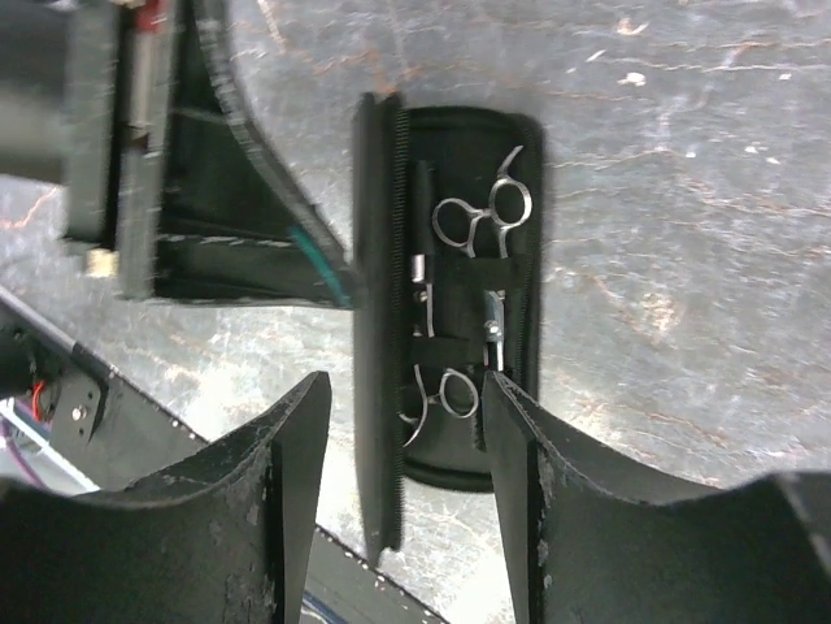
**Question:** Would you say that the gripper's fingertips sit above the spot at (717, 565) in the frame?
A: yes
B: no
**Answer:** A

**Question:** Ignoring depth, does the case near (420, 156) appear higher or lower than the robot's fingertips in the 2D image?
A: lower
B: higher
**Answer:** B

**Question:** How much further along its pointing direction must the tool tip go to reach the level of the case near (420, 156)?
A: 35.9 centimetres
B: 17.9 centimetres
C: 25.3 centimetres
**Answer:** B

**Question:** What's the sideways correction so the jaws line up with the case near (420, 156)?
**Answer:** 0.7 centimetres to the right

